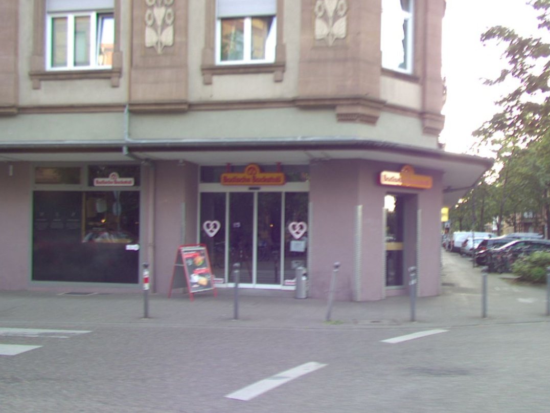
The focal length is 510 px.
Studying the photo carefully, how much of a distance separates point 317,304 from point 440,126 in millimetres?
5195

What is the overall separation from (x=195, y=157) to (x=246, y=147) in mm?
1735

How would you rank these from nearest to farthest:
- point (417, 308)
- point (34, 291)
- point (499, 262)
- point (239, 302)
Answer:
point (417, 308)
point (239, 302)
point (34, 291)
point (499, 262)

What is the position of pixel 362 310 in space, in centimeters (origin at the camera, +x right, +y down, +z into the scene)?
(164, 190, 936)

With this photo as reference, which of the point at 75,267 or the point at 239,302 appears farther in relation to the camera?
the point at 75,267

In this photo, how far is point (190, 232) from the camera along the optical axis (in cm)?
1208

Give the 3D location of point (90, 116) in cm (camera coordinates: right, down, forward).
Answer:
(-421, -200, 1265)

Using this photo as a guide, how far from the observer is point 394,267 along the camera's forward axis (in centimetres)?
1192

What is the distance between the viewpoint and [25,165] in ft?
42.4

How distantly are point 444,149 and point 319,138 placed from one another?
2.67 m

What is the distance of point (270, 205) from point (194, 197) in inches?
407

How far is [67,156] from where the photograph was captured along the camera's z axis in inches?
468

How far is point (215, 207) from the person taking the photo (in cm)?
1876

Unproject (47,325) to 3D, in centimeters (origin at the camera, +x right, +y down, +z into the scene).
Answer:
(-350, 182, 845)

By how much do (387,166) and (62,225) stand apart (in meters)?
7.66

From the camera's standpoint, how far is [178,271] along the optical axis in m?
11.0

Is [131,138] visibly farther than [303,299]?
Yes

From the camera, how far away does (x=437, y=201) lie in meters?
11.8

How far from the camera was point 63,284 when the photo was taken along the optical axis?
12.5 meters

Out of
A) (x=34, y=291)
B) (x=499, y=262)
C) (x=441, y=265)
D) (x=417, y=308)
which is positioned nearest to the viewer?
(x=417, y=308)

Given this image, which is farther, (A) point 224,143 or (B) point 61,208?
(B) point 61,208

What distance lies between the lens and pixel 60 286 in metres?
12.5

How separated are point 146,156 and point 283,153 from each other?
3.10 metres
